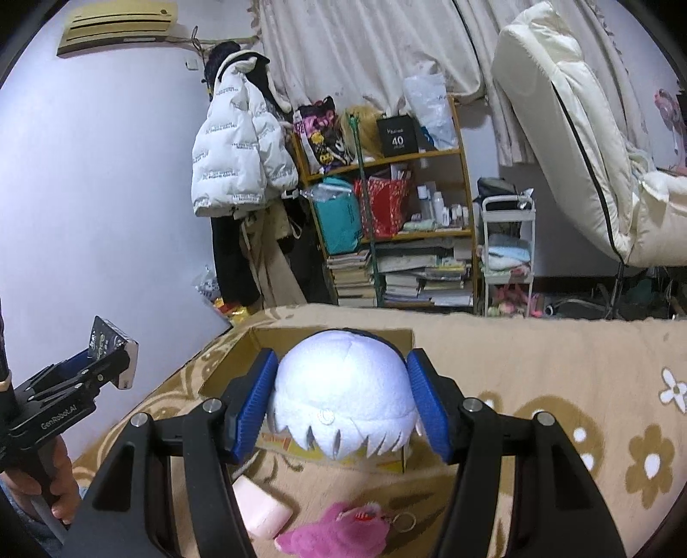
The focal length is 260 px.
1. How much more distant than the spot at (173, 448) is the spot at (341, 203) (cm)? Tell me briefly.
by 99.5 cm
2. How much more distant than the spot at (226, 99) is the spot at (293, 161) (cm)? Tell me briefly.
by 24.9 cm
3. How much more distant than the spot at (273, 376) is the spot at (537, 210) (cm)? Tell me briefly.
by 88.2 cm
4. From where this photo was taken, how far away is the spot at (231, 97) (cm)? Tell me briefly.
82.1 cm or so.
